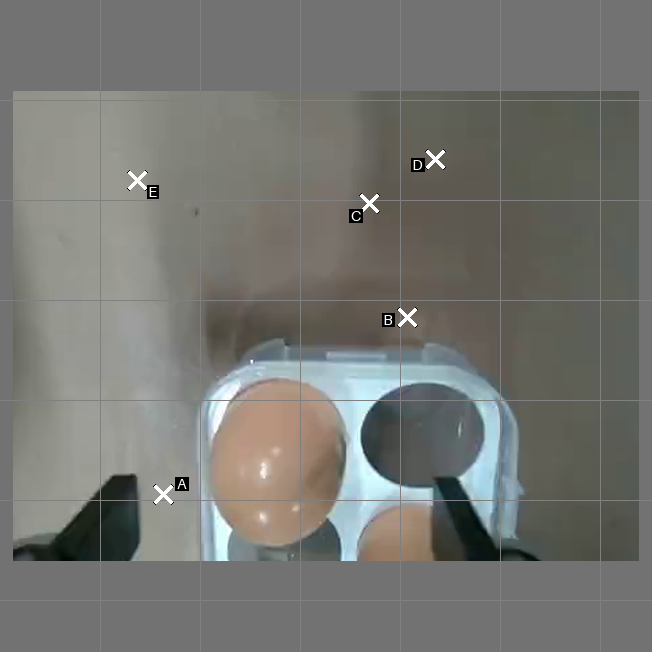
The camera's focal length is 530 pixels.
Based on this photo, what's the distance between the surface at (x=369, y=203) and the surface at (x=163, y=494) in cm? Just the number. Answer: 14.4
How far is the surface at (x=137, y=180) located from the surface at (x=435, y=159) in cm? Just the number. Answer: 10.6
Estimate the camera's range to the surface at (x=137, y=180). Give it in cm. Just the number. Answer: 18.5
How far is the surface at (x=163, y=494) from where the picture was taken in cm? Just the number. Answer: 21.6
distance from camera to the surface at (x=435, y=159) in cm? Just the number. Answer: 18.0
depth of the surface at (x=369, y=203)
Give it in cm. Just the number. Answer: 18.5
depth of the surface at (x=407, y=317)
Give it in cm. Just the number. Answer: 19.4
